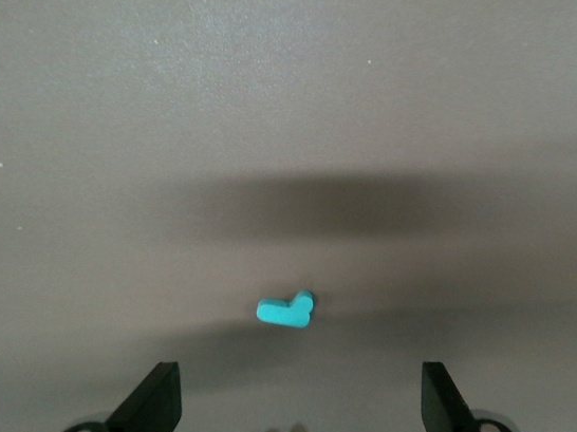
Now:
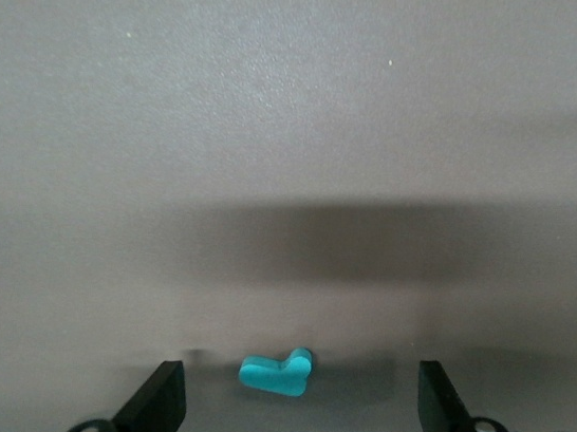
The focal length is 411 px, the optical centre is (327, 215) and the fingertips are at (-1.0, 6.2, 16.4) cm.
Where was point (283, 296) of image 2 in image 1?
[287, 251]
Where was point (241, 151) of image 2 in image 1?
[252, 135]
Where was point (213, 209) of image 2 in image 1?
[230, 182]
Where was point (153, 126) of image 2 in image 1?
[179, 116]
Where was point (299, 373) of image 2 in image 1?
[304, 309]
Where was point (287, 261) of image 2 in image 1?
[291, 223]
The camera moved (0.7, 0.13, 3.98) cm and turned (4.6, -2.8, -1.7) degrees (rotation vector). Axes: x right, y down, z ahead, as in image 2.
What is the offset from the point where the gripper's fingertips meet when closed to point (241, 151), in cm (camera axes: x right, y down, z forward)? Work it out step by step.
Same point in image 1: (252, 135)
Lens distortion: small
With the camera's turn undone = (252, 135) rotated by (-4.6, 2.8, 1.7) degrees = (275, 167)
Shift in x = 275 − 241 = 34 px
Pixels from centre = 275 − 327 = -52 px
Depth = (focal length × move right − pixels from centre × move ahead) / shift = (411 × 0.7 − (-52) × 3.98) / 34 = (287.7 − (-206.96)) / 34 = 494.66 / 34 = 14.5 cm
Right of the camera = (x − centre x) × depth / focal length = (241 − 327) × 14.5 / 411 = -3.0 cm
Down from the camera = (y − centre y) × depth / focal length = (151 − 215) × 14.5 / 411 = -2.3 cm
Offset = (right, down, depth) − fingertips = (-3.0, -2.3, 14.5) − (-1.0, 6.2, 16.4) = (-2.0, -8.5, -1.9) cm
Between the fingers? no
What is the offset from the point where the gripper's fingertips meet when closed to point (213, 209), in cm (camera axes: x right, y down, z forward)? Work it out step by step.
Same point in image 1: (230, 182)
Lens distortion: small
With the camera's turn undone = (230, 182) rotated by (-4.6, 2.8, 1.7) degrees = (252, 213)
Shift in x = 252 − 213 = 39 px
Pixels from centre = 252 − 327 = -75 px
Depth = (focal length × move right − pixels from centre × move ahead) / shift = (411 × 0.7 − (-75) × 3.98) / 39 = (287.7 − (-298.5)) / 39 = 586.2 / 39 = 15.0 cm
Right of the camera = (x − centre x) × depth / focal length = (213 − 327) × 15.0 / 411 = -4.2 cm
Down from the camera = (y − centre y) × depth / focal length = (209 − 215) × 15.0 / 411 = -0.2 cm
Offset = (right, down, depth) − fingertips = (-4.2, -0.2, 15.0) − (-1.0, 6.2, 16.4) = (-3.2, -6.4, -1.4) cm
Between the fingers? no
